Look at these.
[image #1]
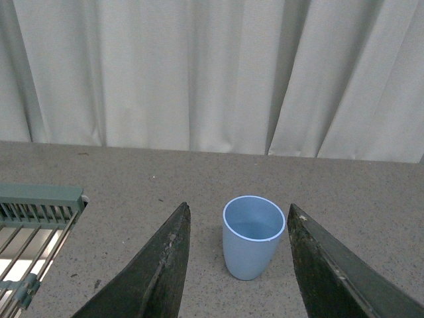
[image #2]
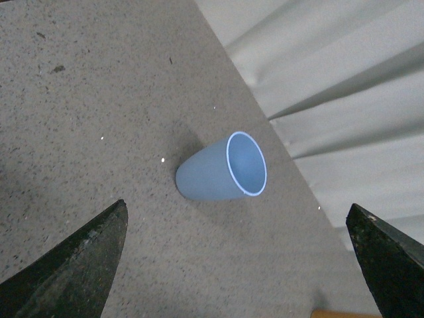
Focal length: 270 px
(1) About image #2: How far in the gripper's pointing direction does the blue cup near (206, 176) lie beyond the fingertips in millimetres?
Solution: 183
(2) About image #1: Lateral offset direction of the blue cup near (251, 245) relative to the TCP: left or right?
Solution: right
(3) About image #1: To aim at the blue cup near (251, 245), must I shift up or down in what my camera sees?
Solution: down
